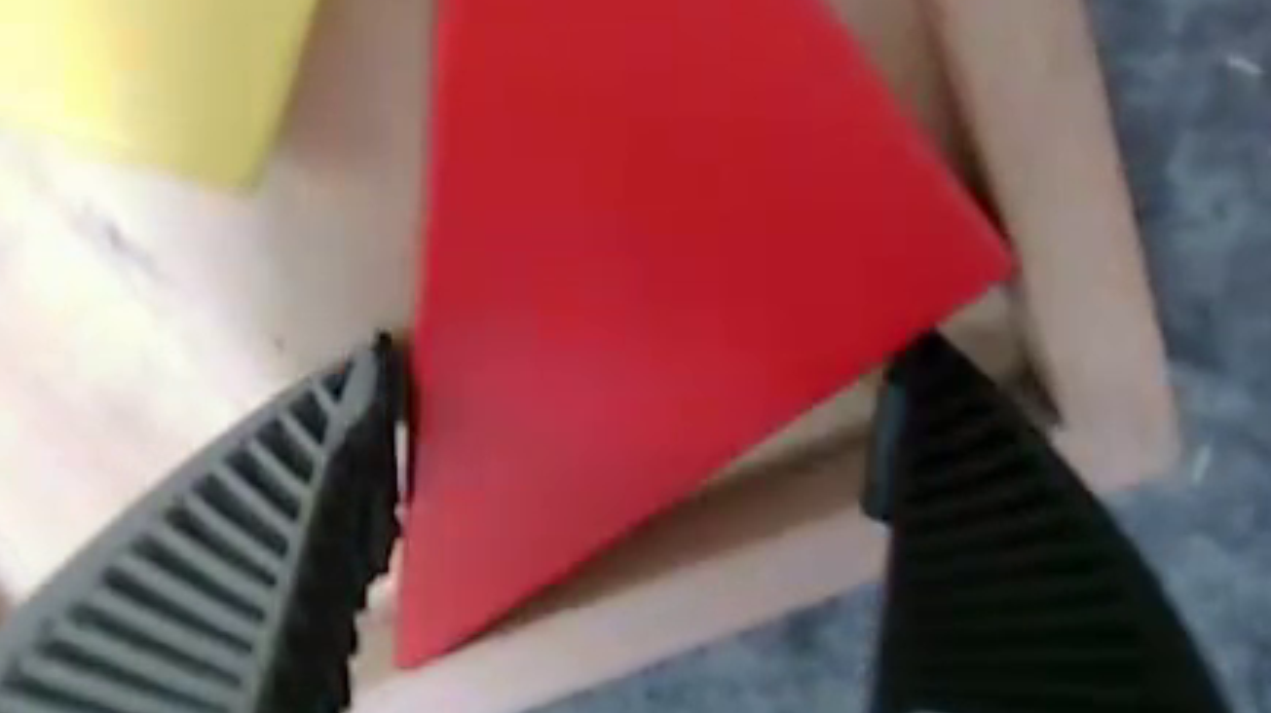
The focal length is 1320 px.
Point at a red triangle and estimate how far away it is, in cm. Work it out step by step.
Pixel: (696, 223)
Opposite edges: (434, 107), (923, 140)
Size in pixels = sqrt((923 - 434)^2 + (140 - 107)^2) = 490 px
True size ≈ 3.8 cm
Depth = focal length * true size / size in pixels = 1320 * 3.8 / 490 = 10.2 cm
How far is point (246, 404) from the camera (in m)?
0.120
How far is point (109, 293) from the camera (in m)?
0.115
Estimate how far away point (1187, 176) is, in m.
0.114
